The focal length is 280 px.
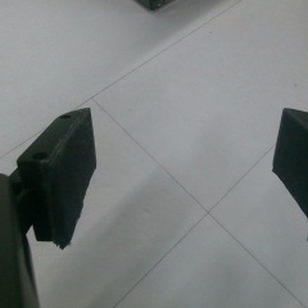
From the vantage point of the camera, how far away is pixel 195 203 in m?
0.136

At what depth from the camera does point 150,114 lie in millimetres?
159

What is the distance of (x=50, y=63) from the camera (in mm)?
177

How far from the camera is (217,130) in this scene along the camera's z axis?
0.155m

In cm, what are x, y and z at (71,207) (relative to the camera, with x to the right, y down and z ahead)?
(-2.6, 1.7, 8.9)

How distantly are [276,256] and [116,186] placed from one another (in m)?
0.082

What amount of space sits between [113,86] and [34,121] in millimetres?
49

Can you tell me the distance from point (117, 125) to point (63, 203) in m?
0.080

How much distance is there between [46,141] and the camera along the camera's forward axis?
8.5 centimetres

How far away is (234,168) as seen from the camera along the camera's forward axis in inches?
5.68

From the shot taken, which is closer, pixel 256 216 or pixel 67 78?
pixel 256 216

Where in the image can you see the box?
[155,3]

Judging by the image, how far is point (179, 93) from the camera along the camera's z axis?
16.7 centimetres

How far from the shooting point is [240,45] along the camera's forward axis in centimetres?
18.5

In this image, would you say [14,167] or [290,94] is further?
[290,94]

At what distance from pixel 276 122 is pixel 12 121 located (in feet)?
0.490

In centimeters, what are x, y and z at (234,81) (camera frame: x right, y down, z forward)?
(5.0, -4.5, 17.1)

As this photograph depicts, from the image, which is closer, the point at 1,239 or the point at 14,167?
the point at 1,239
